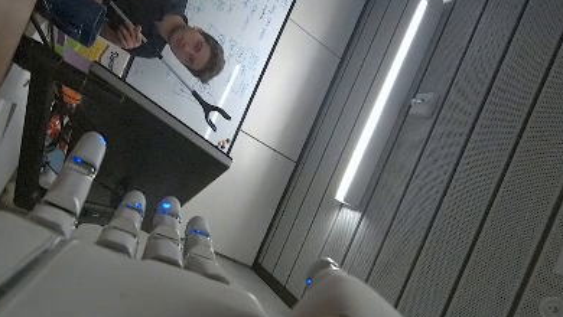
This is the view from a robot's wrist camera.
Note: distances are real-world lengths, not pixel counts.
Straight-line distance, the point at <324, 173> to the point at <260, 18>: 1.07 m.
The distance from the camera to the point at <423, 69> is 2.07 m.
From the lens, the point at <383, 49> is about 2.45 m away.
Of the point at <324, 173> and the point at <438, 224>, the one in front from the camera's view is the point at <438, 224>.
